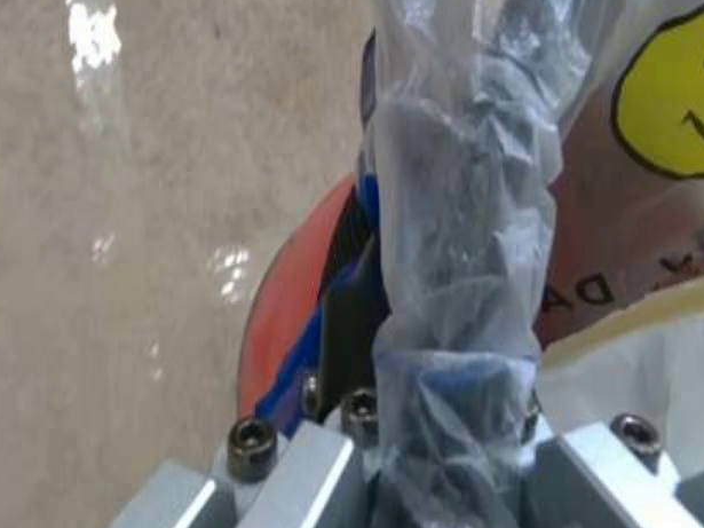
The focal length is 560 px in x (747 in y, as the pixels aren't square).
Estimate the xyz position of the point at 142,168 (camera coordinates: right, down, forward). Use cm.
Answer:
(-19.0, -6.5, 51.0)

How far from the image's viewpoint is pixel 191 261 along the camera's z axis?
501 millimetres

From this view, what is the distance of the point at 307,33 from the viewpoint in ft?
2.100

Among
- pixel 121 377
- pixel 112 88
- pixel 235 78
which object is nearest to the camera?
pixel 121 377

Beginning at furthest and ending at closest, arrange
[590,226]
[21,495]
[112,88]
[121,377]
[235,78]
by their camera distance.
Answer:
[235,78] > [112,88] > [121,377] > [21,495] > [590,226]

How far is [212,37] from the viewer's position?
1.921 ft

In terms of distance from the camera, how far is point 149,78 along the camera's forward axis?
0.542 metres

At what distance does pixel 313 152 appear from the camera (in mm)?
591

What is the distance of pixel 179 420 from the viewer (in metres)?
0.454

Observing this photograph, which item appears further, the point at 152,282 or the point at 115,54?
the point at 115,54

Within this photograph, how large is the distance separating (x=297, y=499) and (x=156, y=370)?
1.350ft

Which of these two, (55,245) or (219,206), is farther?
(219,206)

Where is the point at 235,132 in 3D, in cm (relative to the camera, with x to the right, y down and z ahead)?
(-11.6, -9.9, 56.1)

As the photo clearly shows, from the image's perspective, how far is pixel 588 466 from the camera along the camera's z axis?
82 mm

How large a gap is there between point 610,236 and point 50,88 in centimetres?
48.4

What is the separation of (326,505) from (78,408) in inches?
16.09

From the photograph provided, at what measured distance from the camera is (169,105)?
54.1 cm

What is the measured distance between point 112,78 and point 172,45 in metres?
0.067

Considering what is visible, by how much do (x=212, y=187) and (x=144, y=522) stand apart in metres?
0.475

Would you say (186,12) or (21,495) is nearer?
(21,495)

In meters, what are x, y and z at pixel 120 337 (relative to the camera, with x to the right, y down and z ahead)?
(-0.188, 0.045, 0.456)

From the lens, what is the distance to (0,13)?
0.501 m
